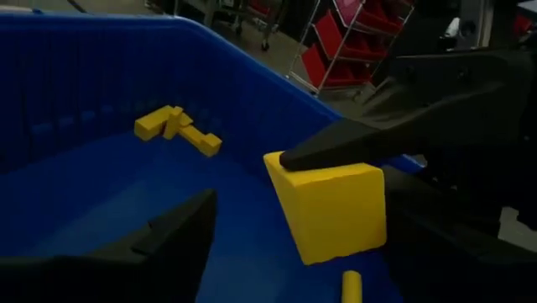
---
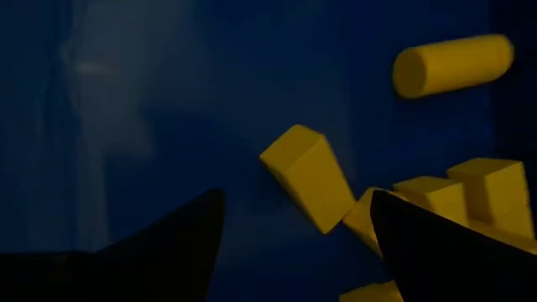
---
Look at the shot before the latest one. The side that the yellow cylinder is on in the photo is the right.
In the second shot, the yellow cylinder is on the right.
